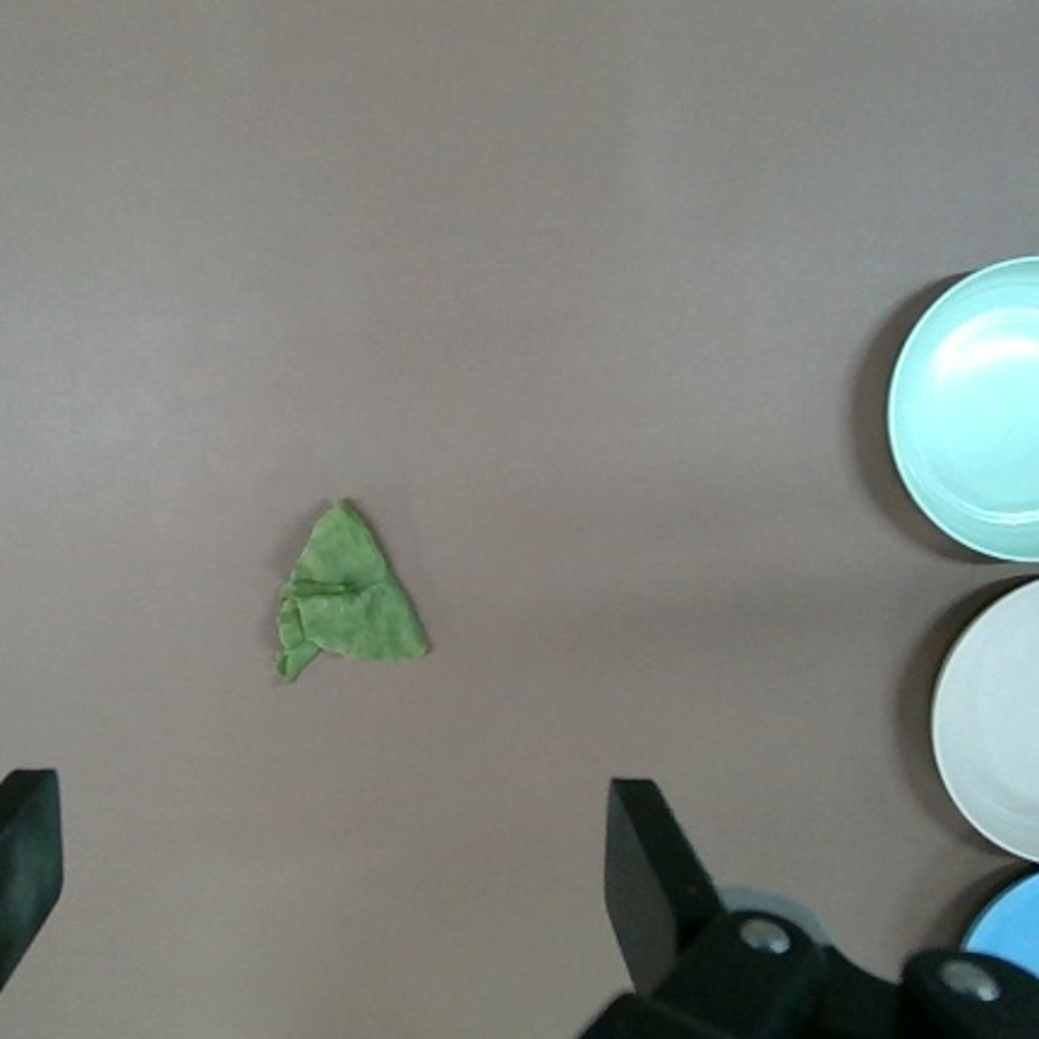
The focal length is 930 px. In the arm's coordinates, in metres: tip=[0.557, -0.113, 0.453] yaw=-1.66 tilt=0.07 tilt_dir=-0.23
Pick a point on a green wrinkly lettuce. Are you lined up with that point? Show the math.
Green wrinkly lettuce: at (344, 593)
Going straight down, the gripper lands at: (373, 558)
Error right in the image ≈ -0.019 m
Error up in the image ≈ -0.023 m
Image right, in the arm's axes = (cos(yaw), sin(yaw)) = (cos(-1.66), sin(-1.66)) = (-0.089, -0.996)
Image up, in the arm's axes = (-sin(yaw), cos(yaw)) = (0.996, -0.089)
Move = error right × image right + error up × image up = -0.019 × (-0.089, -0.996) + (-0.023) × (0.996, -0.089) = (-0.021, 0.021) m
Goal = tip + move = (0.557, -0.113) + (-0.021, 0.021) = (0.536, -0.092) m
Distance to move = √((-0.021)² + 0.021²) = 0.030 m
Lined up (within 0.02 m)? 0.030 ≥ 0.02, so no
